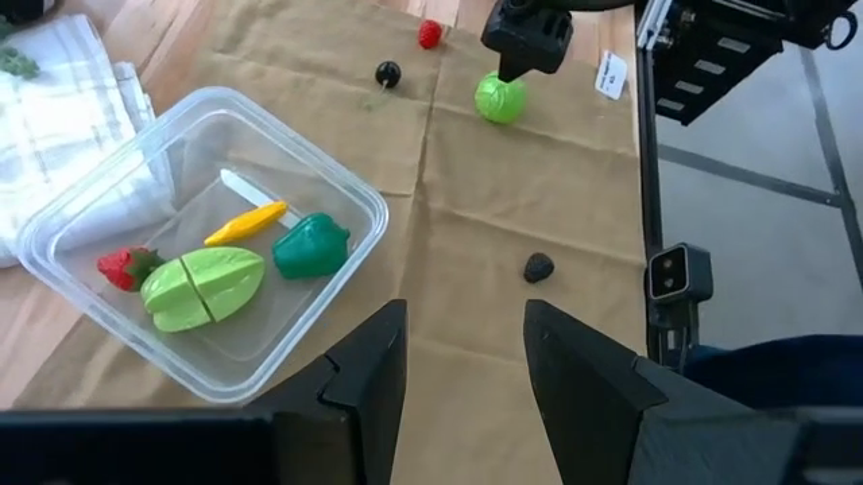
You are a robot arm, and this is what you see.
Question: In comparison with the red strawberry located at column 130, row 263, is the dark green pepper located at column 310, row 251 positioned left or right in the photo?
Answer: Right

Question: Is the red strawberry located at column 130, row 263 too wide relative to a 60 millimeters gripper opening? Yes or no?
Answer: No

